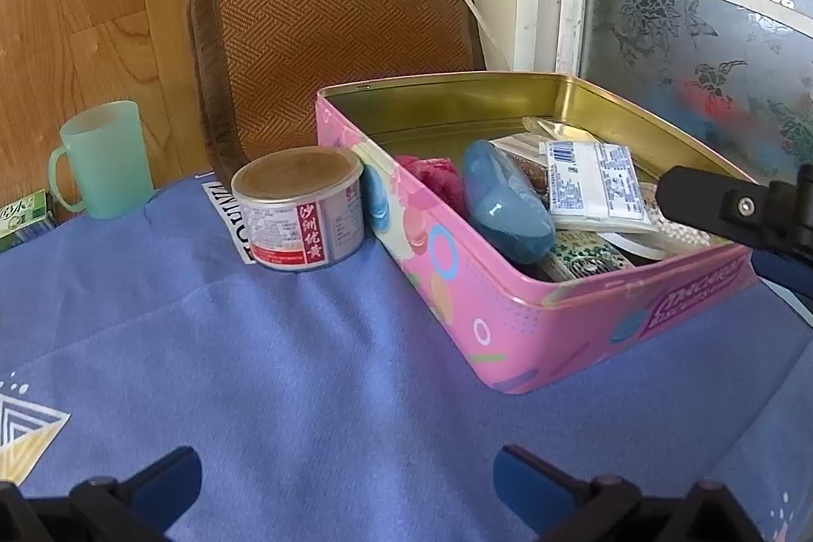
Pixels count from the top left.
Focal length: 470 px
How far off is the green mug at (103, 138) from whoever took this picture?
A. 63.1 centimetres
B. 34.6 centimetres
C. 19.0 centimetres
B
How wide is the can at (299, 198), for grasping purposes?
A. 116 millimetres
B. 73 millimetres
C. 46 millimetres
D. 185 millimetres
B
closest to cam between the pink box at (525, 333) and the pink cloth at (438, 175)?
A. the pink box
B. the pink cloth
A
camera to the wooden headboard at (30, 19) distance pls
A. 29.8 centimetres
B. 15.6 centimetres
A
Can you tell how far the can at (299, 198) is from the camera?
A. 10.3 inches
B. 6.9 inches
A
